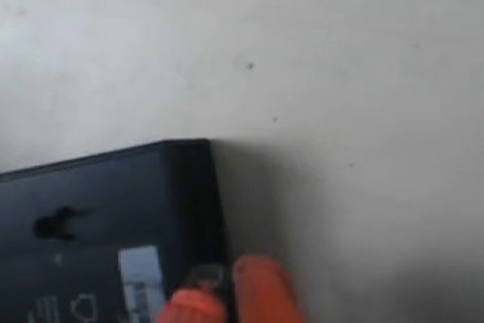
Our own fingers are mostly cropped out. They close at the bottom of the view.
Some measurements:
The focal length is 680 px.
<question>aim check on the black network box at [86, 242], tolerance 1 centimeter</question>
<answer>No.</answer>
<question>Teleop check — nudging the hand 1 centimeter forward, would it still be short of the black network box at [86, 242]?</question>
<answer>Yes.</answer>
